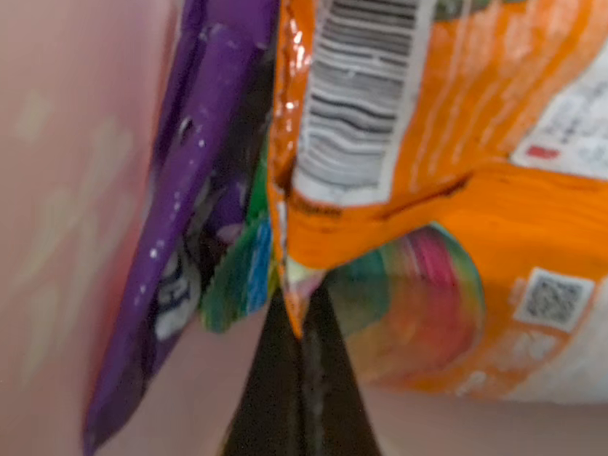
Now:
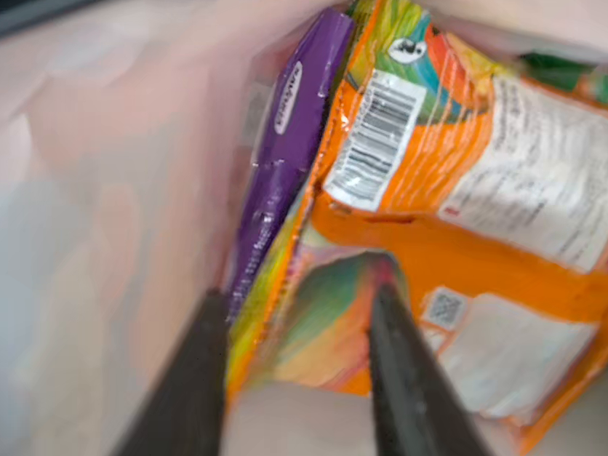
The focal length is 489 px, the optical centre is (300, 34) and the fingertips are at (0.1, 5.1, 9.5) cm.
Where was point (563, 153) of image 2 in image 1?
out of view
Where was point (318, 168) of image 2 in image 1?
[277, 150]
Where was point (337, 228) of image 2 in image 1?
[323, 246]
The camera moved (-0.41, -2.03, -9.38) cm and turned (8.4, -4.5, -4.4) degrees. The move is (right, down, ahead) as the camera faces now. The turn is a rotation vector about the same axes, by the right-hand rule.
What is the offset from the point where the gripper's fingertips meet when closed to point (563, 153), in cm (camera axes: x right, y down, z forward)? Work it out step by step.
In image 1: out of view, so can't triangulate
Depth ~ 15.5 cm
Right of the camera ~ 8.3 cm
Down from the camera ~ 3.5 cm
Offset = (right, down, depth) - fingertips = (8.3, 3.5, 15.5) - (0.1, 5.1, 9.5) = (8.2, -1.6, 6.0) cm
Between the fingers? no
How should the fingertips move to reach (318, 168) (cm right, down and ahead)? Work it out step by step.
In image 1: (277, 150)
Lens distortion: small, but non-square pixels can throw off triangulation
Depth ~ 15.5 cm
Right of the camera ~ 0.6 cm
Down from the camera ~ 4.0 cm
Offset = (right, down, depth) - fingertips = (0.6, 4.0, 15.5) - (0.1, 5.1, 9.5) = (0.5, -1.1, 6.0) cm
Between the fingers? no
